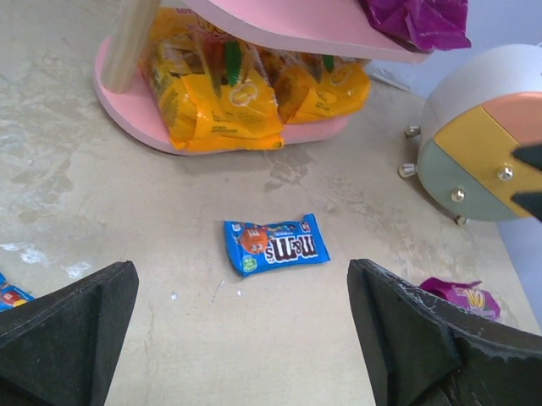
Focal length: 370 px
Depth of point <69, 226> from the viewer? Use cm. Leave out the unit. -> 31.9
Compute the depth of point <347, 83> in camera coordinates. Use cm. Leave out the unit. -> 51.0
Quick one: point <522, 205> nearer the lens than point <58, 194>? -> No
